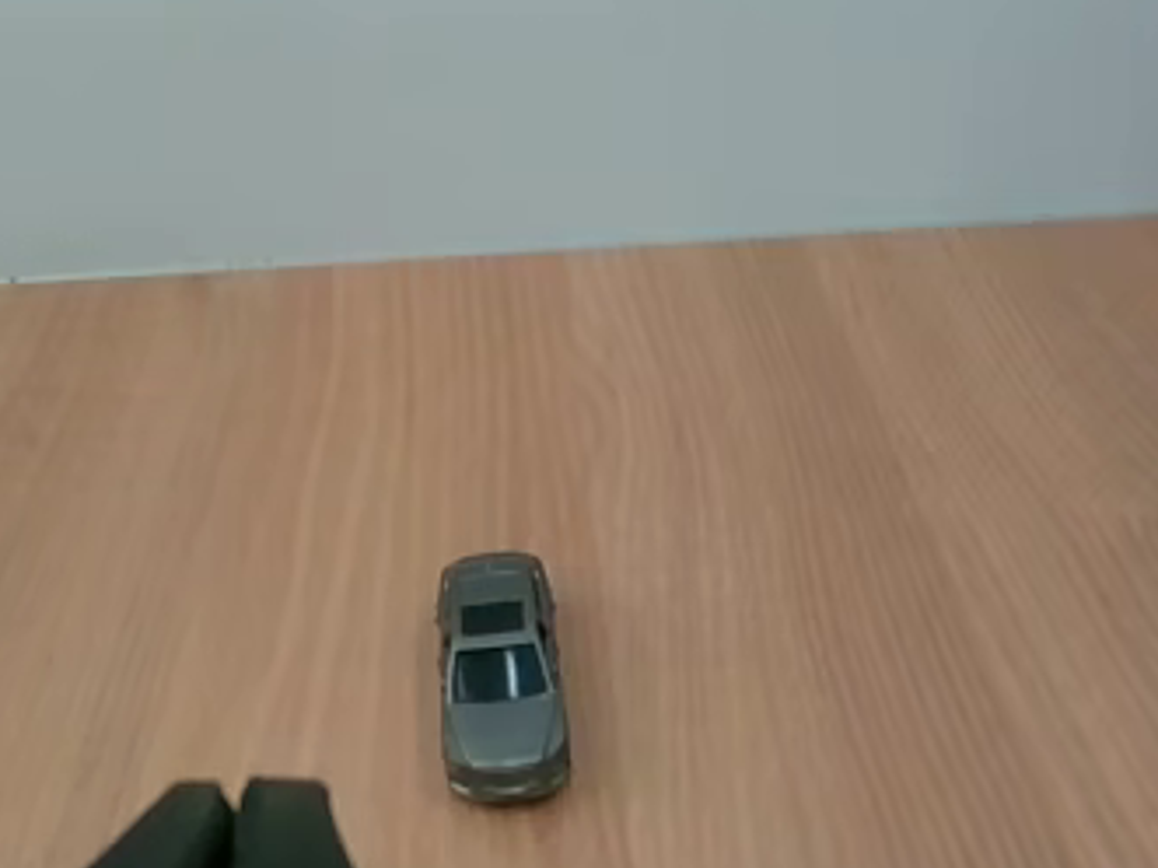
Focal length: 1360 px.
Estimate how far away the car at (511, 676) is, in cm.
28.4
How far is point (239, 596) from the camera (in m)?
0.34
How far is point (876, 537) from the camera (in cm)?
33.5
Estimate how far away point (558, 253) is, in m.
0.47
